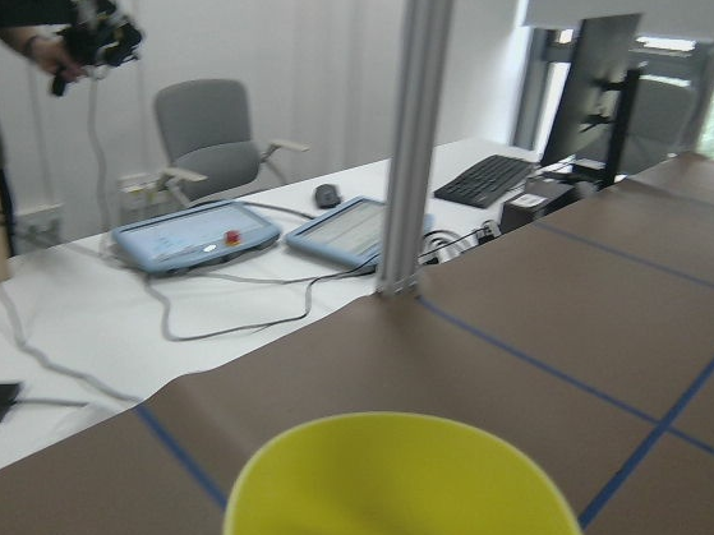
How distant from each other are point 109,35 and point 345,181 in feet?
2.457

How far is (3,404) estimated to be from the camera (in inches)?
29.71

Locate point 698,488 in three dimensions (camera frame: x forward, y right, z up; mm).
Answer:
(570, 322, -209)

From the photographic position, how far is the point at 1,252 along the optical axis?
3.389ft

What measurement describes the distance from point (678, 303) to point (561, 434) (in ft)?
1.280

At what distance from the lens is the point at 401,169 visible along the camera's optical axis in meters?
0.775

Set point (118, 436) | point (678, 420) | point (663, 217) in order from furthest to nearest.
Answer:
point (663, 217)
point (678, 420)
point (118, 436)

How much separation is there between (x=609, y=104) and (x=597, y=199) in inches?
18.25

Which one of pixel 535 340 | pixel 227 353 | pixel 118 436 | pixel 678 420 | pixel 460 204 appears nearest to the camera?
pixel 118 436

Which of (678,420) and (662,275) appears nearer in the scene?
(678,420)

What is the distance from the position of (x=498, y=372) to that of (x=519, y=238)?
1.370 feet

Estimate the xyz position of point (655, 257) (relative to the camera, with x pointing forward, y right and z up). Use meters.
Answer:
(1.029, 0.512, 0.018)

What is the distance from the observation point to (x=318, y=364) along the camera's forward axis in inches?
27.97

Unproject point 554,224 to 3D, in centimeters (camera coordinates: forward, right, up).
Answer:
(114.2, 37.8, 8.3)

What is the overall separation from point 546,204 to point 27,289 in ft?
3.506

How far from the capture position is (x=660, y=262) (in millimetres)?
1009

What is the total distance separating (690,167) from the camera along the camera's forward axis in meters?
1.509

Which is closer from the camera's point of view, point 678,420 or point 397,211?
point 678,420

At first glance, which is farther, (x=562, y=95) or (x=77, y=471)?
(x=562, y=95)

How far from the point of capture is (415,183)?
792mm

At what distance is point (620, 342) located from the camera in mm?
786

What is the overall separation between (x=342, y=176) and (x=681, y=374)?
1073 millimetres

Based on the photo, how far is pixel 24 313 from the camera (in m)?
0.965
